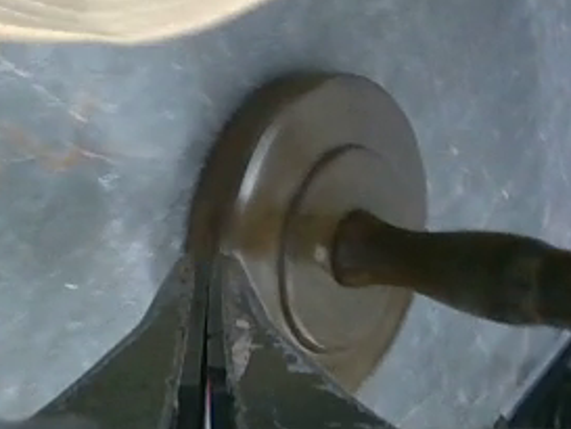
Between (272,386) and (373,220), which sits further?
(373,220)

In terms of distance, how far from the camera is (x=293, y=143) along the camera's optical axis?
1.096 feet

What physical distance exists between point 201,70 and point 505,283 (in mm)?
138

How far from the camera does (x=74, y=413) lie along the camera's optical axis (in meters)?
0.078

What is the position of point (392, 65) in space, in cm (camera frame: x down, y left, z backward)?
(-7.7, -5.4, -42.0)

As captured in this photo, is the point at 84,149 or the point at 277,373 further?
the point at 84,149

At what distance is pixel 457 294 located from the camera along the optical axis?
32.1 cm

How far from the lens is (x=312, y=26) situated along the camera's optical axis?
1.195 feet

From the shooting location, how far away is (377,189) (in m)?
0.379

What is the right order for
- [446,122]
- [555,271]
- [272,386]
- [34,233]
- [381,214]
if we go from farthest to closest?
[446,122], [381,214], [555,271], [34,233], [272,386]

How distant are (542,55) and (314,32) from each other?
0.851 ft

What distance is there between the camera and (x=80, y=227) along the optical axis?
0.279 metres

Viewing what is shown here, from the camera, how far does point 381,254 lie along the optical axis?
1.124 feet

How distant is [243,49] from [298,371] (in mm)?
254

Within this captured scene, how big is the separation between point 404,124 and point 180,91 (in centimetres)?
13.2

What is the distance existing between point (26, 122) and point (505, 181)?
364 mm

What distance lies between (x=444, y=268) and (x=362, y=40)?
0.130m

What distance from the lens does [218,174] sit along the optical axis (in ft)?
1.045

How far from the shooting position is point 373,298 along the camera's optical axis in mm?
387

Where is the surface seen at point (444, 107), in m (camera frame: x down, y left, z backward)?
(-0.061, -0.089, -0.468)

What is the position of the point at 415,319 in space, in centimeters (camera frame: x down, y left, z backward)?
(5.8, -7.2, -47.2)

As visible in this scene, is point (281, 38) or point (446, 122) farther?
point (446, 122)

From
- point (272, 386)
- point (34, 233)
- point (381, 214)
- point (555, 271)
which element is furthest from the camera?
point (381, 214)
